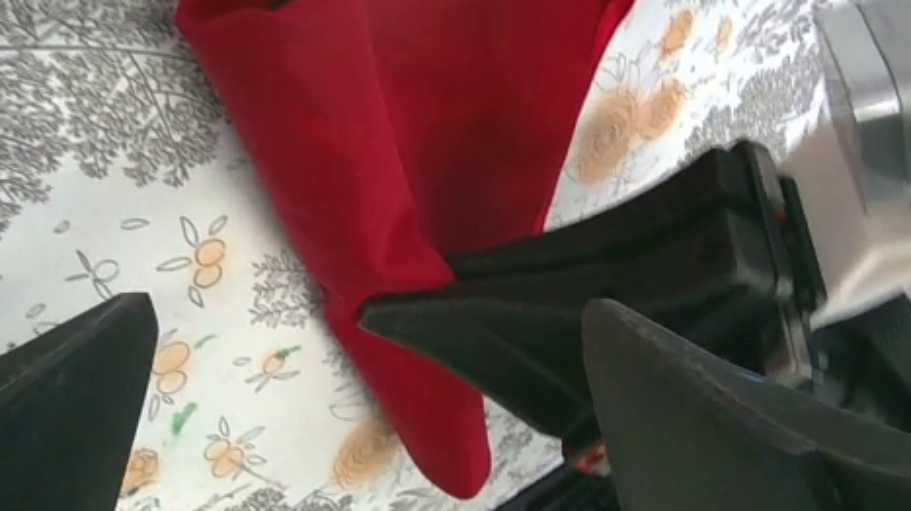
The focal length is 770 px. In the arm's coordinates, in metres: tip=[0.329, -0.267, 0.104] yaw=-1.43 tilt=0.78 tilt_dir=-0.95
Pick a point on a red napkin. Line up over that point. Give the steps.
Red napkin: at (398, 39)
Where the gripper would land: (162, 166)
Offset right in the picture ≈ 0.078 m
Offset up in the picture ≈ 0.019 m
Picture right, in the arm's axes = (cos(yaw), sin(yaw)) = (cos(-1.43), sin(-1.43)) = (0.140, -0.990)
Picture up, in the arm's axes = (-sin(yaw), cos(yaw)) = (0.990, 0.140)
Move = offset right × picture right + offset up × picture up = 0.078 × (0.140, -0.990) + 0.019 × (0.990, 0.140) = (0.030, -0.075) m
New position = tip + move = (0.329, -0.267) + (0.030, -0.075) = (0.359, -0.342) m
Distance to move = √(0.030² + (-0.075)²) = 0.081 m
Lined up before the move (within 0.02 m)? 0.081 ≥ 0.02, so no
